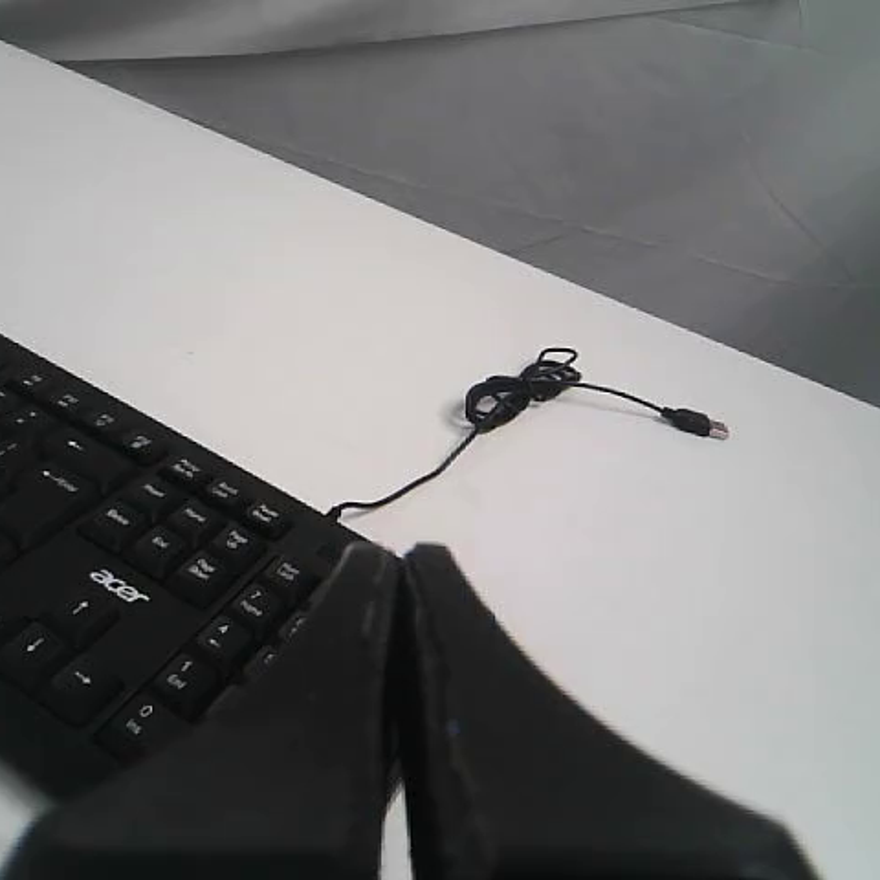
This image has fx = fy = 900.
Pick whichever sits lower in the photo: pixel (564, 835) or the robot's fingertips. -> pixel (564, 835)
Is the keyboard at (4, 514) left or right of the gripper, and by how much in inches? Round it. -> left by 5 inches
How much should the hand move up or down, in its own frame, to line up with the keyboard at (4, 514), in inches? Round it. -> down by 3 inches
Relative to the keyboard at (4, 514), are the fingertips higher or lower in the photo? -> lower
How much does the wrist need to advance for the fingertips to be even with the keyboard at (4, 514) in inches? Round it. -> ~7 inches
